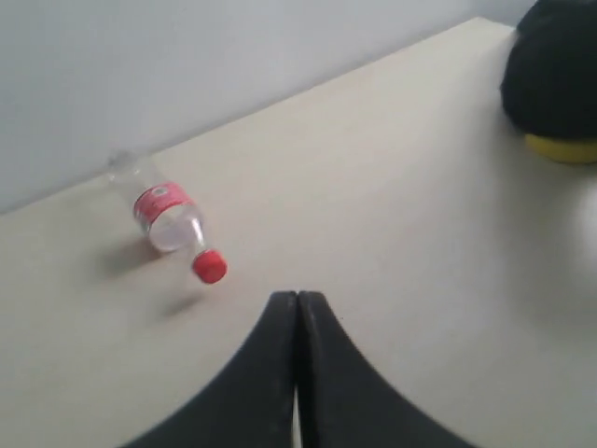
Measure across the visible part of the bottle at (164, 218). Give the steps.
Physical size ~ 6.0 cm
Edge pixels: (143, 232), (192, 200)
Apparent size = sqrt((192 - 143)**2 + (232 - 200)**2) = 59 px
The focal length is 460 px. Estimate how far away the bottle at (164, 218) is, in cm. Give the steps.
Depth = focal length * physical size / apparent size = 460 * 6.0 / 59 = 46.8 cm
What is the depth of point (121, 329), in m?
0.44
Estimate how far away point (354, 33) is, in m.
0.80
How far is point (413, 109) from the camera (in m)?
0.71
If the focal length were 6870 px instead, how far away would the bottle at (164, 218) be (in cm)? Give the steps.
Depth = focal length * physical size / apparent size = 6870 * 6.0 / 59 = 698.6 cm
